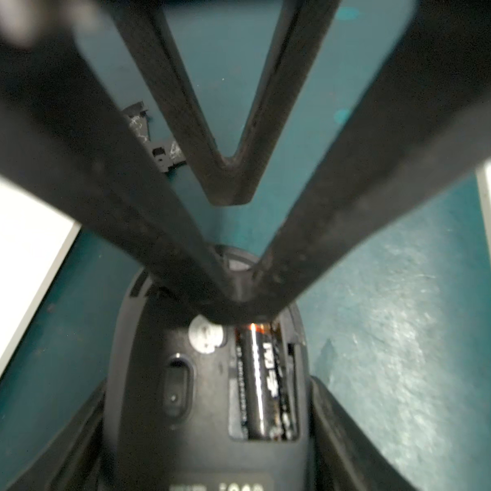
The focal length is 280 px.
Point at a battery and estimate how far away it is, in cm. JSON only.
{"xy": [265, 408], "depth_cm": 6.5}
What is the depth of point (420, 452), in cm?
8.5
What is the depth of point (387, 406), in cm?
9.1
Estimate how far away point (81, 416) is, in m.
0.073
